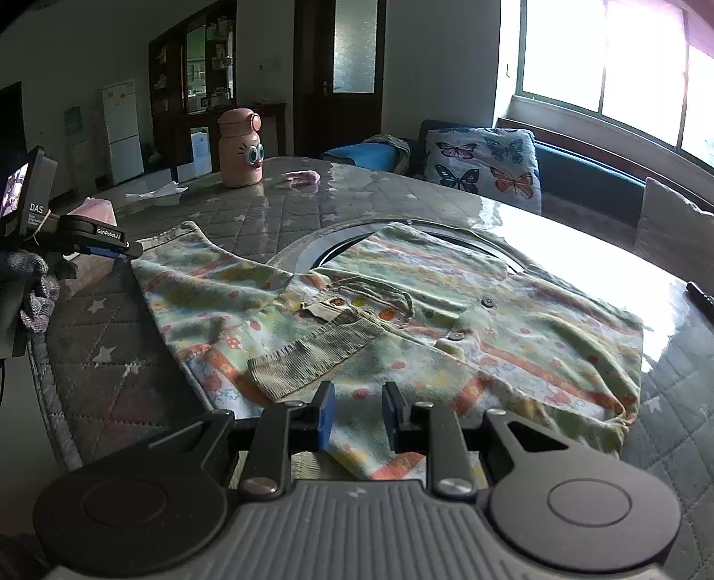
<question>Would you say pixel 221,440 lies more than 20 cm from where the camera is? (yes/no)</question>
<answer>No</answer>
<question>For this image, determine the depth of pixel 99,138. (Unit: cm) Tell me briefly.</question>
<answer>Pixel 99,138 sits 302.5 cm from the camera.</answer>
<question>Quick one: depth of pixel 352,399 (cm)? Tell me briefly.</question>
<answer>From where the picture was taken, pixel 352,399 is about 18.5 cm away.</answer>
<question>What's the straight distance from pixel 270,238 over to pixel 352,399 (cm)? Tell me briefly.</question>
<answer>The segment joining pixel 270,238 and pixel 352,399 has a length of 27.8 cm.</answer>
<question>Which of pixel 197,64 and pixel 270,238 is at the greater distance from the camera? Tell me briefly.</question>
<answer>Of the pair pixel 197,64 and pixel 270,238, the one farther out is pixel 197,64.</answer>
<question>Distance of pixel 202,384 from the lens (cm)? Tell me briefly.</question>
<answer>Pixel 202,384 is at a depth of 19.7 cm.</answer>
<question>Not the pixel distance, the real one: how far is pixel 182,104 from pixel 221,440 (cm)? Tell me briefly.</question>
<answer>distance from pixel 182,104 to pixel 221,440 is roughly 508.7 cm</answer>
